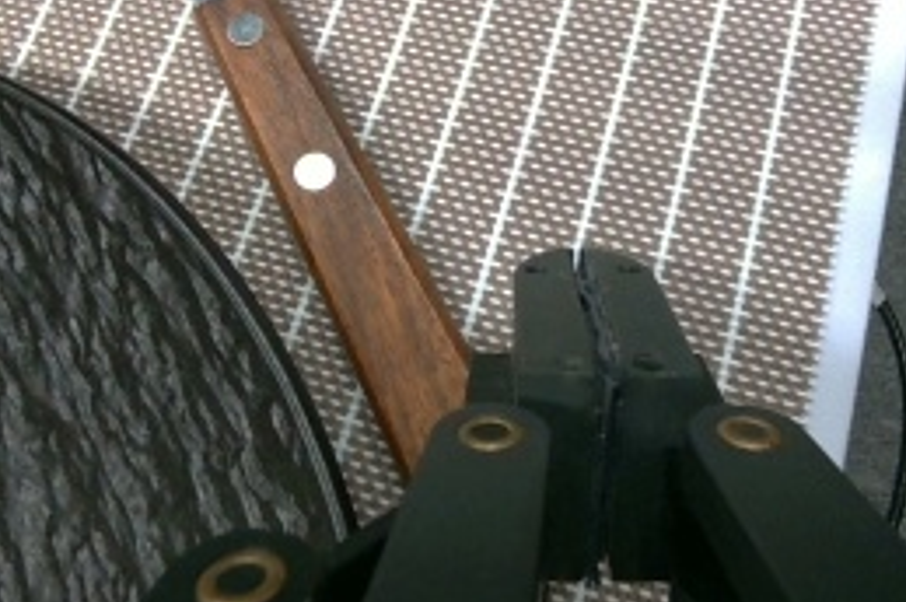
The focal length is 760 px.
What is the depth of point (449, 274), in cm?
11.7
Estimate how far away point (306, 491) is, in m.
0.089
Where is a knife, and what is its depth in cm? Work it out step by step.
Position in the image: (327, 222)
Endpoints: (259, 163), (345, 123)
Size in the image = sqrt((345 - 259)^2 + (163 - 123)^2) = 95 px
Physical size ≈ 1.4 cm
Distance from the camera = focal length * physical size / size in the image = 760 * 1.4 / 95 = 11.2 cm
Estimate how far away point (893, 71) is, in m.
0.125
